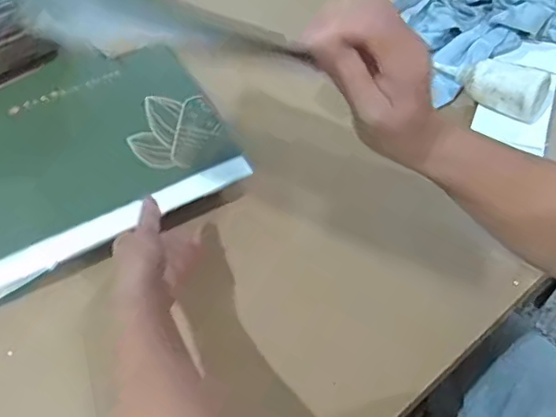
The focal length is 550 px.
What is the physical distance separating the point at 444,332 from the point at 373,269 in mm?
104

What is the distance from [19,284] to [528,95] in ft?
2.051

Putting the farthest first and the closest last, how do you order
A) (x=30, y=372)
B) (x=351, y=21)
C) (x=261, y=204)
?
(x=261, y=204)
(x=30, y=372)
(x=351, y=21)

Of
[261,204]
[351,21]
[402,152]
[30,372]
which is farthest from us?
[261,204]

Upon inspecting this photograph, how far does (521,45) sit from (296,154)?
369 millimetres

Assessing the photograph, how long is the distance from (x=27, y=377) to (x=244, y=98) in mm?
383

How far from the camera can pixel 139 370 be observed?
42.1cm

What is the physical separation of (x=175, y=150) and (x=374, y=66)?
40.1 centimetres

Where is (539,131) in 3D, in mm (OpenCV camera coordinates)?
(327, -96, 664)

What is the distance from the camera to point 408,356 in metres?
0.598

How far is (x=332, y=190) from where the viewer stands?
669 mm

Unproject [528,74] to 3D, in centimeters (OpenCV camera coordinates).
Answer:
(30.8, -16.4, 65.2)

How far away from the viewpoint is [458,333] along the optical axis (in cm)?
59.8

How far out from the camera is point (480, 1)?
2.622 feet

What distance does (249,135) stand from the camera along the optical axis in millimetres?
676

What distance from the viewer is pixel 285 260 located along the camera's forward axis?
0.621 m

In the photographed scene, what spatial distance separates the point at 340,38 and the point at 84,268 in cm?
42.4

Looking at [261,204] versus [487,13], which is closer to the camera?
[261,204]

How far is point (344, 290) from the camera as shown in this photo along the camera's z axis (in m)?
0.618

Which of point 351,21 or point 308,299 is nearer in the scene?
point 351,21

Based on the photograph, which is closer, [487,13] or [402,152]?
[402,152]

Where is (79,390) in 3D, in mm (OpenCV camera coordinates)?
(-196, 181, 557)

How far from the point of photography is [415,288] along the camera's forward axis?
613 millimetres
